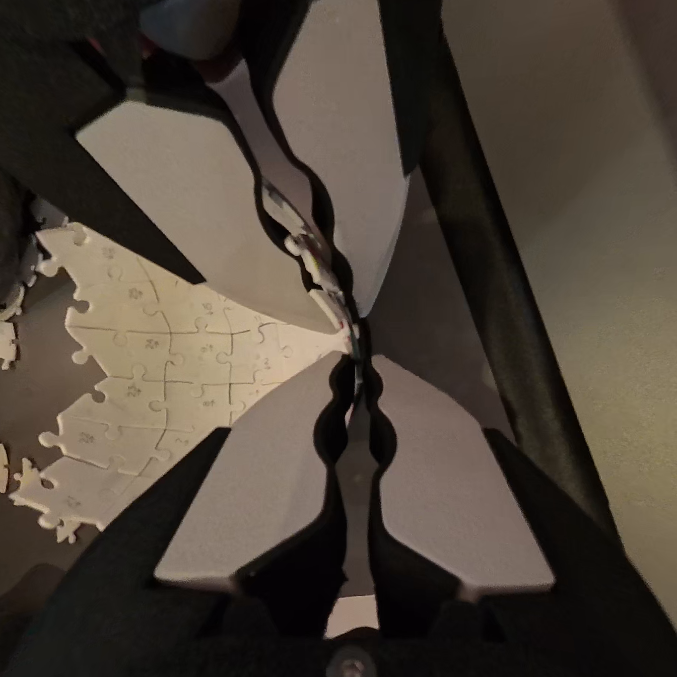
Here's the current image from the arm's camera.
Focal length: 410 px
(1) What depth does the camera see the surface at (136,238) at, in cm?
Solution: 10.1cm
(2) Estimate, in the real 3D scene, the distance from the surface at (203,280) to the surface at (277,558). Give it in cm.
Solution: 7.6cm
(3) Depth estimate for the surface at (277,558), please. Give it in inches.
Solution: 2.4in
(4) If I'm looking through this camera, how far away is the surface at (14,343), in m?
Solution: 0.304m
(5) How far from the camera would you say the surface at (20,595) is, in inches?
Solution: 12.2in
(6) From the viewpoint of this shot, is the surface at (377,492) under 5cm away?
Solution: no
